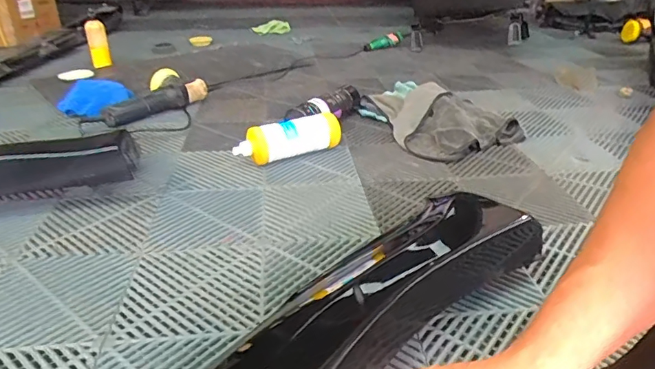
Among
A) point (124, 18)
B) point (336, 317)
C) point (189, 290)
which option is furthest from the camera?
point (124, 18)

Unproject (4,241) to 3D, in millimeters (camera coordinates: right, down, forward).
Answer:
(-529, 93, 785)

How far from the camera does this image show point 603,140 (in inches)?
46.08

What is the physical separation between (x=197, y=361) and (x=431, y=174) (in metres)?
0.617

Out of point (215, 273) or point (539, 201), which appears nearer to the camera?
point (215, 273)

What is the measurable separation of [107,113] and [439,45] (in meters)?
1.312

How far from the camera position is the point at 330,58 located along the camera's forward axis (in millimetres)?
1809

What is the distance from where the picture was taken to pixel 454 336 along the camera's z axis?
612 millimetres

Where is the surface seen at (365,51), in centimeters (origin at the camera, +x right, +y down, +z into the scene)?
(15.4, -53.8, 193.7)

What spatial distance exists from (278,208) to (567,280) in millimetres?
610

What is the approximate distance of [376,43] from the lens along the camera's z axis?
197.6cm

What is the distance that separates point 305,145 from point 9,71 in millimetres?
1165

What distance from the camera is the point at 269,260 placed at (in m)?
0.750

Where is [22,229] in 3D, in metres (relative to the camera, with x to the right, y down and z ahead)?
(-0.523, 0.077, 0.822)

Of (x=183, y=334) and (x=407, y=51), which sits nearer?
(x=183, y=334)

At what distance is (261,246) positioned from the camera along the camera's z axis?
2.572 ft

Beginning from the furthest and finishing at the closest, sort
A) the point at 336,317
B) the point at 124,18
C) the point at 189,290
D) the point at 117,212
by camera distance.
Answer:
the point at 124,18 → the point at 117,212 → the point at 189,290 → the point at 336,317

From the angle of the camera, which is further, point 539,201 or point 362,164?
point 362,164

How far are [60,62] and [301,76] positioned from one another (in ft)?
2.922

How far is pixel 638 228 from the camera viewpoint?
1.043ft

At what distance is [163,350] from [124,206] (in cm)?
37.4

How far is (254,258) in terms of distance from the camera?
2.485 feet

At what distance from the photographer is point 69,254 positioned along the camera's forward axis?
76.8 cm
